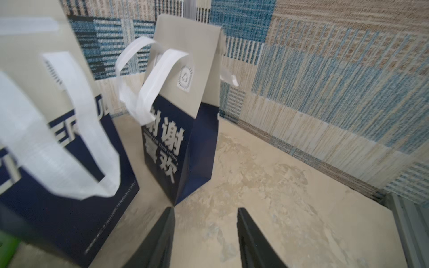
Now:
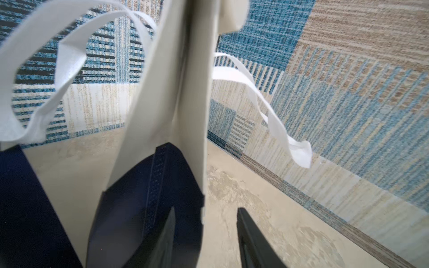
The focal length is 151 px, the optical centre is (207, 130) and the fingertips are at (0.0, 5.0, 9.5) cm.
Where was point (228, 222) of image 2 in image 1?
[223, 163]
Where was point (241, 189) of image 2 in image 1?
[234, 143]
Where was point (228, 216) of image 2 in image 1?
[223, 159]
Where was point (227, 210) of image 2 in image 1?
[222, 156]
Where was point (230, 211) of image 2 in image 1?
[225, 156]
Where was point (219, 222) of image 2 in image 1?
[216, 163]
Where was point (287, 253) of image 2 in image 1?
[264, 178]
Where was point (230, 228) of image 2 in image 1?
[224, 166]
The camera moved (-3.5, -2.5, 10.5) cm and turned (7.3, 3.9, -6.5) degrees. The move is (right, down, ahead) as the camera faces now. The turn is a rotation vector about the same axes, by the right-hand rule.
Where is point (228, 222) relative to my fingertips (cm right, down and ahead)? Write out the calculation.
Match in image 1: (223, 163)
Lens distortion: small
Corrected for the turn = (223, 163) rotated by (-7.3, -3.9, 6.5) degrees = (208, 185)
Parallax in y = 185 − 222 = -37 px
Pixels from centre = 185 − 130 = 55 px
Depth = (focal length × move down − pixels from centre × move ahead) / parallax = (151 × (-2.5) − 55 × 10.5) / (-37) = (-377.5 − 577.5) / (-37) = -955 / (-37) = 25.8 cm
Right of the camera ≈ 3.6 cm
Down from the camera ≈ 14.8 cm
Offset = (right, down, depth) − fingertips = (3.6, 14.8, 25.8) − (0.0, 5.0, 9.5) = (3.6, 9.8, 16.3) cm
Between the fingers? no
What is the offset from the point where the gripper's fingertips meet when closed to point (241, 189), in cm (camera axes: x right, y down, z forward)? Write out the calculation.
Match in image 1: (234, 143)
Lens distortion: small, but non-square pixels can throw off triangulation
Depth ≈ 34.0 cm
Right of the camera ≈ 7.8 cm
Down from the camera ≈ 12.6 cm
Offset = (right, down, depth) − fingertips = (7.8, 12.6, 34.0) − (0.0, 5.0, 9.5) = (7.8, 7.6, 24.5) cm
Between the fingers? no
